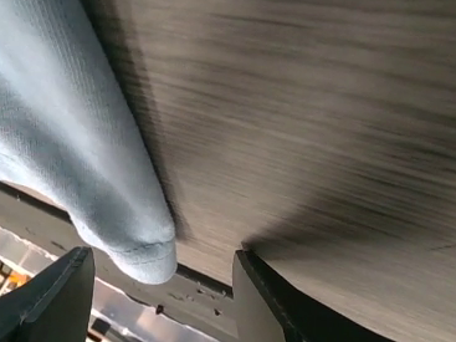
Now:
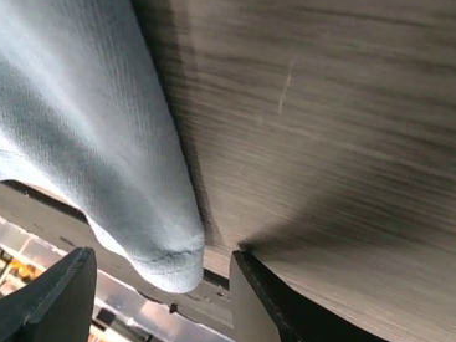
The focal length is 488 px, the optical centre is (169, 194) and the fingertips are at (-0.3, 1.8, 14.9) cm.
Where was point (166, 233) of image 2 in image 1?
[138, 224]
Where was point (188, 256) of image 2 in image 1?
[160, 248]
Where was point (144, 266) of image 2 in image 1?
[119, 257]
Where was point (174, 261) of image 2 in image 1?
[147, 252]
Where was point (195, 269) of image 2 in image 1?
[167, 259]
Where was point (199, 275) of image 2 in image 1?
[172, 266]
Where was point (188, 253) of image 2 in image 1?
[160, 244]
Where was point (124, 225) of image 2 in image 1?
[99, 217]
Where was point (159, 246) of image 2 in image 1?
[133, 238]
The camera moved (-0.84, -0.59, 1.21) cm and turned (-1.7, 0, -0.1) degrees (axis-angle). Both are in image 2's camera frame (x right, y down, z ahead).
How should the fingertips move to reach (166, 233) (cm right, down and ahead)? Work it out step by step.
In image 1: (138, 224)
Lens distortion: small
Without the rotation = (138, 224) rotated by (1.7, 0, 0.1) degrees = (138, 209)
Disparity in x = 138 - 166 = -28 px
Pixels from centre = 138 - 169 = -31 px
Depth = (focal length × move right - pixels from centre × move ahead) / disparity = (488 × (-0.84) - (-31) × 1.21) / (-28) = (-409.92 - (-37.51)) / (-28) = -372.41 / (-28) = 13.3 cm
Right of the camera = (x - centre x) × depth / focal length = (166 - 169) × 13.3 / 488 = -0.1 cm
Down from the camera = (y - centre y) × depth / focal length = (233 - 194) × 13.3 / 488 = 1.1 cm
From the fingertips = (right, down, depth) - fingertips = (-0.1, 1.1, 13.3) - (-0.3, 1.8, 14.9) = (0.2, -0.7, -1.6) cm
Is that point where the fingertips would close? maybe
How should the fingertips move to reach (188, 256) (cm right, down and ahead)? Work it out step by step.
In image 1: (160, 248)
Lens distortion: small
Without the rotation = (160, 248) rotated by (1.7, 0, 0.1) degrees = (160, 233)
Disparity in x = 160 - 188 = -28 px
Pixels from centre = 160 - 169 = -9 px
Depth = (focal length × move right - pixels from centre × move ahead) / disparity = (488 × (-0.84) - (-9) × 1.21) / (-28) = (-409.92 - (-10.89)) / (-28) = -399.03 / (-28) = 14.3 cm
Right of the camera = (x - centre x) × depth / focal length = (188 - 169) × 14.3 / 488 = 0.6 cm
Down from the camera = (y - centre y) × depth / focal length = (256 - 194) × 14.3 / 488 = 1.8 cm
From the fingertips = (right, down, depth) - fingertips = (0.6, 1.8, 14.3) - (-0.3, 1.8, 14.9) = (0.9, 0.0, -0.6) cm
Is that point where the fingertips would close? yes
